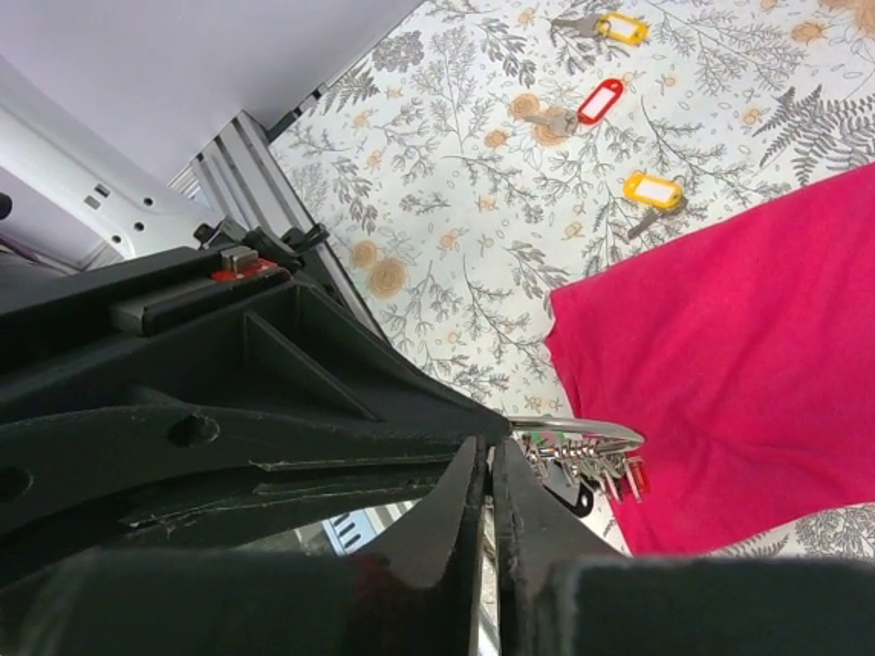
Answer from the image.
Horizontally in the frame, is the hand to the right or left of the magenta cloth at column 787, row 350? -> Left
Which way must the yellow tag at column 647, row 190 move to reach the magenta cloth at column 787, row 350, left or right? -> Right
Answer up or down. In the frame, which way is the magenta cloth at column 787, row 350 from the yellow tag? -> Down
